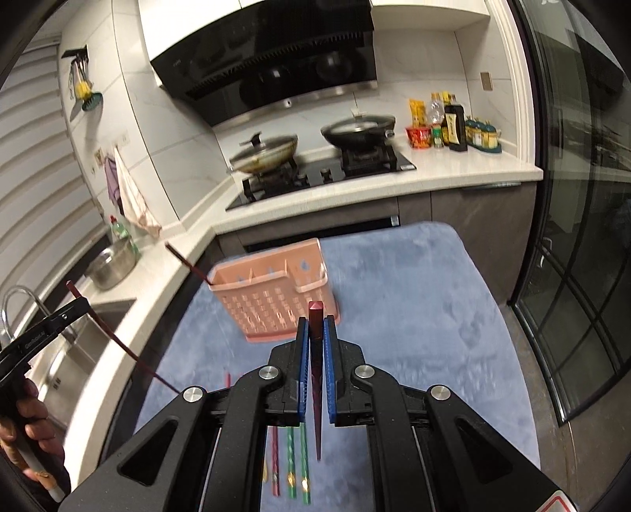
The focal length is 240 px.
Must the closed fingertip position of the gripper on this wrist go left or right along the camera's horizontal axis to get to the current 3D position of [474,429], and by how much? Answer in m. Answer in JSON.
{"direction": "right", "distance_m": 0.040}

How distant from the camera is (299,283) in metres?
0.434

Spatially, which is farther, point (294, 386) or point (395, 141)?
point (395, 141)

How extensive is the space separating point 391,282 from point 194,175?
0.994m

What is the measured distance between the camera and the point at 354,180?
82.6 cm

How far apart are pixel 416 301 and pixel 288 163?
914 mm

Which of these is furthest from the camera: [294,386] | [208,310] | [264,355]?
[208,310]

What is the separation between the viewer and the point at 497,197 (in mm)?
706

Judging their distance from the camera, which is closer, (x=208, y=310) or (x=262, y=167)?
(x=208, y=310)

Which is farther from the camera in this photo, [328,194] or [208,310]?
[328,194]

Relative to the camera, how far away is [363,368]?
74 millimetres

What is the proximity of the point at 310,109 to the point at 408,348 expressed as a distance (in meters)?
1.203

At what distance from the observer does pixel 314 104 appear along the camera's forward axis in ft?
3.492

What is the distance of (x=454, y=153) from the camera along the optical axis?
34.27 inches

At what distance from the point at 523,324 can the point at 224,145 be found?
6.345 feet

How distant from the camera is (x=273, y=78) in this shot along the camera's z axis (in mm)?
873

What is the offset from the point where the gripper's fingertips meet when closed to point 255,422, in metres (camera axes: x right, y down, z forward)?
(-0.016, 0.003, -0.079)

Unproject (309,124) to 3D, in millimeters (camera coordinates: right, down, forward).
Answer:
(-41, -738, 1132)

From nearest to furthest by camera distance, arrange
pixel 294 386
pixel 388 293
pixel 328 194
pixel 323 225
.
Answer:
1. pixel 294 386
2. pixel 388 293
3. pixel 328 194
4. pixel 323 225

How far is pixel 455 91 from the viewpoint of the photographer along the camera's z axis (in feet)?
3.006

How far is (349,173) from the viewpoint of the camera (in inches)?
34.89

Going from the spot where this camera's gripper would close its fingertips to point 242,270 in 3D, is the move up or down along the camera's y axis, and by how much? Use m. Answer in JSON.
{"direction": "up", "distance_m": 0.027}

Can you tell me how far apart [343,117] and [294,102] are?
0.873 feet

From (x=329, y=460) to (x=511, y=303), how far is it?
1.326 m

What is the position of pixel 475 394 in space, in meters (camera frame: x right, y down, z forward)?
(0.221, 0.182, 0.253)

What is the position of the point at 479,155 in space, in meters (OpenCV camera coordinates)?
(0.697, -0.471, 0.804)

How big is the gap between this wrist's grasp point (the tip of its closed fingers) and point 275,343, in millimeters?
330
